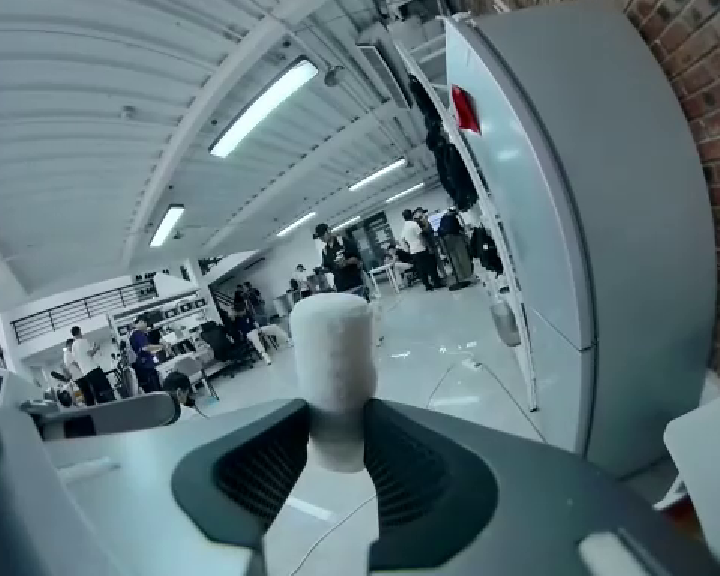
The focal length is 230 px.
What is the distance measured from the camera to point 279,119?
221.9cm

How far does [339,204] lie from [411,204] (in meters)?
1.621

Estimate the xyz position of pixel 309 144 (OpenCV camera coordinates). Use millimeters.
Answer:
(-717, -2153, 3030)

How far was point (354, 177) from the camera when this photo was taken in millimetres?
4630

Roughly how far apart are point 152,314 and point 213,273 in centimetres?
152.2

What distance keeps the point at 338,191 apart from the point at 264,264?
230.5 centimetres

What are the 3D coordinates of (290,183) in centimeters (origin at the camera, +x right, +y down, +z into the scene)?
(-116.2, -178.5, 356.1)

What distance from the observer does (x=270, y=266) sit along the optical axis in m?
4.666

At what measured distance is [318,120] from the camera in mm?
2563

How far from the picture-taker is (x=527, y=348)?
0.973m

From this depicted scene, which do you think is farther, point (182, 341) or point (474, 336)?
point (182, 341)

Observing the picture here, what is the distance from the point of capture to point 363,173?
15.096 feet

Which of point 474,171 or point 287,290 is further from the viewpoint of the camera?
point 287,290

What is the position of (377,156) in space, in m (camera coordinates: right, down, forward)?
(0.379, -2.620, 4.206)

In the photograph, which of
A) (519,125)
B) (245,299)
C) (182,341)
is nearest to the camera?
(519,125)

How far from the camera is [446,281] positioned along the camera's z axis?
14.961 ft

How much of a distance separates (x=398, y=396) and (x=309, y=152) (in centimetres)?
353.4

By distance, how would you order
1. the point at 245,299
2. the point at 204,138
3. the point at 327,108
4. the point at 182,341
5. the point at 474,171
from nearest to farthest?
the point at 474,171, the point at 204,138, the point at 327,108, the point at 182,341, the point at 245,299

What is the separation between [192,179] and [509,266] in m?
3.504

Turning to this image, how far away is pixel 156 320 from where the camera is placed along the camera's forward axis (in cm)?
311.3

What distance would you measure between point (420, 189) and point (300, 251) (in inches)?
116.90

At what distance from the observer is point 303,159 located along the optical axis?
3296 millimetres

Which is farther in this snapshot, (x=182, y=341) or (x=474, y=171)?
(x=182, y=341)
